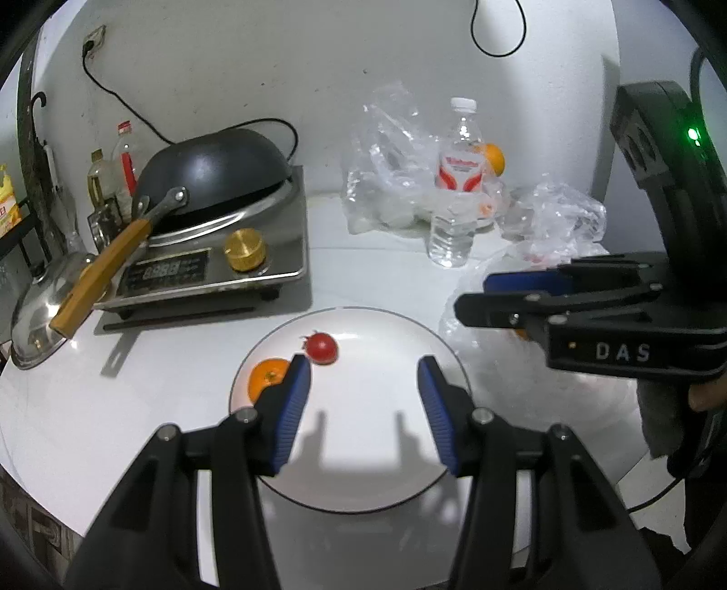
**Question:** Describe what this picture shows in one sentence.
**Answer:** A gripper's dark jaws with blue pads reach over a white plate holding a small red fruit and an orange one, with a wok on a cooker, a clear bottle, plastic bags and another gripper device around it.

**Question:** Is pixel (157,465) set back farther from the camera than pixel (325,317)?
**Answer:** No.

**Question:** Tell me the distance between the camera and the induction cooker at (218,268).
**Answer:** 24.8 cm.

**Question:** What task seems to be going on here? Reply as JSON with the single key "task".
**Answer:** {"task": "handling produce at a plate with a gripper"}

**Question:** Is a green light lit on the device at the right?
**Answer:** Yes, it is lit.

**Question:** Pick the farther one: the red cherry tomato at (321,347) or pixel (191,471).
**Answer:** The red cherry tomato at (321,347).

**Question:** Which is closer to where the photo was taken from, the white plate at (386,345) or pixel (261,178)?
**Answer:** The white plate at (386,345).

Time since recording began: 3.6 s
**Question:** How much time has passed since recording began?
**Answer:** 3.6 seconds have passed since recording began.

